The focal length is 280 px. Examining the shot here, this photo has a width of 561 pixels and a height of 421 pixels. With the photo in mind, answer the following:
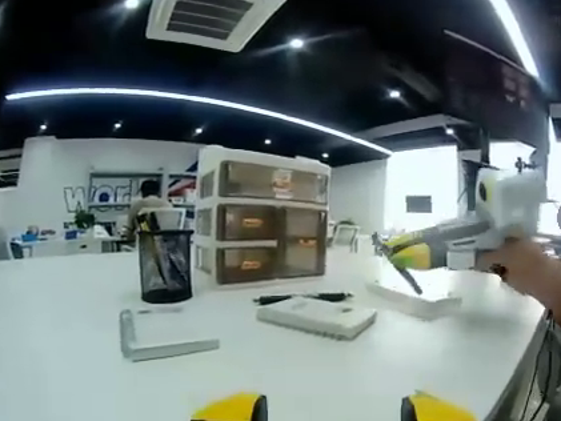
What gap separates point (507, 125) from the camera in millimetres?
750

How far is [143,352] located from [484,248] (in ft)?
1.122

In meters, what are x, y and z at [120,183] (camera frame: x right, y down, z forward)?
(-3.132, -0.655, 4.846)

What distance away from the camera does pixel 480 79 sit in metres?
0.740

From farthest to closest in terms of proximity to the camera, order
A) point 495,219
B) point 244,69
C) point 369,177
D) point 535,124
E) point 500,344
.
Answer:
1. point 369,177
2. point 244,69
3. point 535,124
4. point 495,219
5. point 500,344

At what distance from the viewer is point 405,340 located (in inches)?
8.96

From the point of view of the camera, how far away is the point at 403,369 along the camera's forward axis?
0.172 m

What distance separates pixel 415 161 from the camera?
195.64 inches

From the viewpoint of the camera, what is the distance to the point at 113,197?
186.81 inches

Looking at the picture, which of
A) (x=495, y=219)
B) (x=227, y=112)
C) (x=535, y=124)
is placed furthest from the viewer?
(x=227, y=112)

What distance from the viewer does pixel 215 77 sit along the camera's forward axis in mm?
3484

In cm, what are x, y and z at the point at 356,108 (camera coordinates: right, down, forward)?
(114.6, -168.9, 424.5)

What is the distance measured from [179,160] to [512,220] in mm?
5904

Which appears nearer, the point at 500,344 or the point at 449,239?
the point at 500,344

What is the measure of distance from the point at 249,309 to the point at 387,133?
4.998 m

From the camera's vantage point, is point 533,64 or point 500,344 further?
point 533,64

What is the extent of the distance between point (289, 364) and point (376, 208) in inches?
217.28

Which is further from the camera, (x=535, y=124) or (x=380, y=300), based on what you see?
(x=535, y=124)

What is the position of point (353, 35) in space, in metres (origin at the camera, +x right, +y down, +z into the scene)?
(0.666, -1.947, 2.563)

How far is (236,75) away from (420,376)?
12.820 ft

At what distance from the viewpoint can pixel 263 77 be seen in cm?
353.9

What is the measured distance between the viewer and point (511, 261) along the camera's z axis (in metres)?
0.226

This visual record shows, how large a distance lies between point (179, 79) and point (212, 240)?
3751mm
